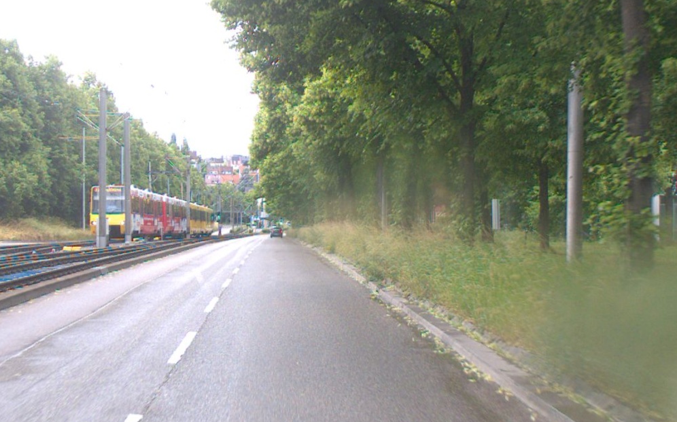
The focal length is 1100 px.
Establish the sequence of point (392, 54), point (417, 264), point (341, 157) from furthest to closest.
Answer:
point (341, 157), point (392, 54), point (417, 264)

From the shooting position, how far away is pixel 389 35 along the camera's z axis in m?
21.1

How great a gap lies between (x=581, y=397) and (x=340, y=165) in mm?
42744

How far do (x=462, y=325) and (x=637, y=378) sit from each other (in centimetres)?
696

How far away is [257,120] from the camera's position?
204ft

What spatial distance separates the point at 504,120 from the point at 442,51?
9.75 meters

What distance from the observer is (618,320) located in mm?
9139

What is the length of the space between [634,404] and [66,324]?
9.06 m

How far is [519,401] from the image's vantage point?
9234mm

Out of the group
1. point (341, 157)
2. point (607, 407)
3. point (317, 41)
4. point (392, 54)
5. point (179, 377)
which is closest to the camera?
point (607, 407)

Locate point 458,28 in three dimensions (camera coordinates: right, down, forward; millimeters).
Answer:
(2284, -3338, 21050)

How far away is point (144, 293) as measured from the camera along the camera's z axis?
68.2ft

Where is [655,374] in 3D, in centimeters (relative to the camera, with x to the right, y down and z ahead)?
(205, 101, 715)

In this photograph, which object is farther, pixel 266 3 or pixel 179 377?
pixel 266 3

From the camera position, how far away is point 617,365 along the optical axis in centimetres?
748

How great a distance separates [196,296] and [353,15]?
271 inches

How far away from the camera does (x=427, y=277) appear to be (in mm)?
18113

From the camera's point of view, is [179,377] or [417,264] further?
[417,264]

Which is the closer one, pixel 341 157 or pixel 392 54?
pixel 392 54

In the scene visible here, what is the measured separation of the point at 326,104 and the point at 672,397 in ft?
109

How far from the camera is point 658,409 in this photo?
7.54m

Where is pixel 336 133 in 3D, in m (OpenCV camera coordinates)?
(-0.09, -3.29, 48.56)

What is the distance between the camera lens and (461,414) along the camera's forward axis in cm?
870
